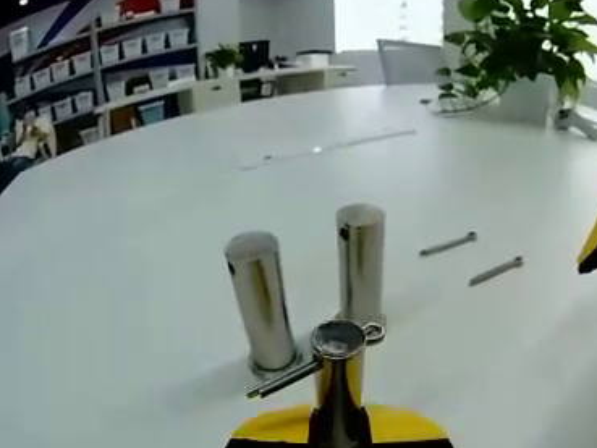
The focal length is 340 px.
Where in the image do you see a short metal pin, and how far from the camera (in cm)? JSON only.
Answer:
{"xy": [340, 376], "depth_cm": 8.0}

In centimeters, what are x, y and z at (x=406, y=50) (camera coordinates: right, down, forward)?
(43.8, -74.6, 127.3)

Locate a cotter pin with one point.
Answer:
[280, 379]

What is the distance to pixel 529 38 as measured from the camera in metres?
0.549

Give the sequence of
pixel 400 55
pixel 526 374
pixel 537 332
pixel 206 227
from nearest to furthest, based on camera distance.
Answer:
1. pixel 526 374
2. pixel 537 332
3. pixel 206 227
4. pixel 400 55

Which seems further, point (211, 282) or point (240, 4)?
point (240, 4)

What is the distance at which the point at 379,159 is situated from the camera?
0.398 meters

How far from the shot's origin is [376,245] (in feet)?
0.446

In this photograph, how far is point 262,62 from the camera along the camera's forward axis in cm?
343.3

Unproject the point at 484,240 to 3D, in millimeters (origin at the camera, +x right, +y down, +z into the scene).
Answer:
(136, 10, 226)

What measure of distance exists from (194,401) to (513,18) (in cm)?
91.5

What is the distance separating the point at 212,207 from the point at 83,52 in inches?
202.18

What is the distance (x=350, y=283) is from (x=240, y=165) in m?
0.304

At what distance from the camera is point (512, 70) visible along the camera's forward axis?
0.596 meters

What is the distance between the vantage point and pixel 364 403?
12.6 centimetres

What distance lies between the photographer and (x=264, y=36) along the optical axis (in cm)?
488.7

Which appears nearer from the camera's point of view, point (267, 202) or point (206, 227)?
point (206, 227)

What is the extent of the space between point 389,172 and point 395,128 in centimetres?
22.4

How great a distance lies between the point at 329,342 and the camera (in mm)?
82
